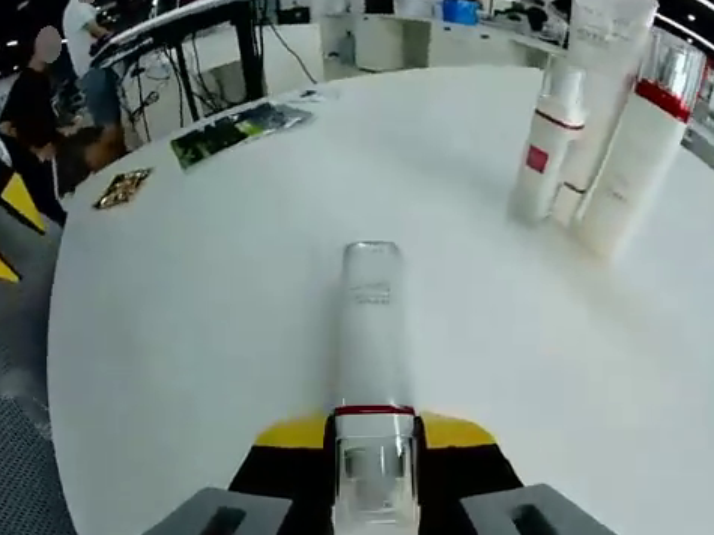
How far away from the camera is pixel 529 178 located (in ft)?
0.58

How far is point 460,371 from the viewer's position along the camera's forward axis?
0.13 m

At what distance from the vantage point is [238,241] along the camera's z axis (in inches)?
7.74

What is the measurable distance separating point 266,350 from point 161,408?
63mm

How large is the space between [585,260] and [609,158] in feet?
0.24

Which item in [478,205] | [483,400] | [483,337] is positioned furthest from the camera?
[478,205]

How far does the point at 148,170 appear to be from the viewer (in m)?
0.29

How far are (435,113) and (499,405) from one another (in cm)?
33.2

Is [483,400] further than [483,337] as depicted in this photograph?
No

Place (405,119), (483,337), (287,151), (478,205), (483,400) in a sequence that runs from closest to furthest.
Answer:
(483,400) < (483,337) < (478,205) < (287,151) < (405,119)

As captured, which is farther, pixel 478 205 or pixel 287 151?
pixel 287 151

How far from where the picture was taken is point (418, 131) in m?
0.30

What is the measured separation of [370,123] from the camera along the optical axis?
1.039ft

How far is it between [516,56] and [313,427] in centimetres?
283.1

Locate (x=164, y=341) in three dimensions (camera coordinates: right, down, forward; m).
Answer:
(-0.105, 0.039, 0.147)

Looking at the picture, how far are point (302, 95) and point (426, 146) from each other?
0.769 feet

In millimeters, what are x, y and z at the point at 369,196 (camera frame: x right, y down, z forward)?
(8, -51, 223)

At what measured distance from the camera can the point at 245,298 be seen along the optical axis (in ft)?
0.54

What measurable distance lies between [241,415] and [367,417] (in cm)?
6.3

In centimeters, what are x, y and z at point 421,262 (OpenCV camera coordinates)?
(3.7, -0.3, 17.9)

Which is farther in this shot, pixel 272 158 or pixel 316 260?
pixel 272 158

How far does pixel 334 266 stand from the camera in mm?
178

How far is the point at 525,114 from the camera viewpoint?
0.36 m
